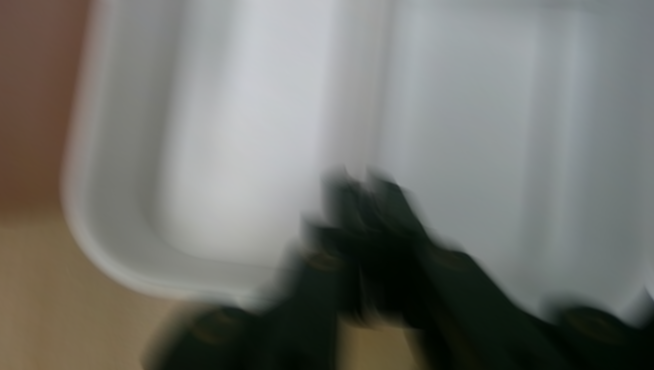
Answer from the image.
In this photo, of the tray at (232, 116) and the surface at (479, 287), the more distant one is the tray at (232, 116).
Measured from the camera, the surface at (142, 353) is 14 centimetres away.
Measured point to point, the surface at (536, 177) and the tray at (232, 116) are 14 centimetres apart.
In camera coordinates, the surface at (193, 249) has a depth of 14 centimetres.
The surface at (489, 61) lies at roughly 15 centimetres from the camera.
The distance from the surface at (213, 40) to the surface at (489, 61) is 12 centimetres.
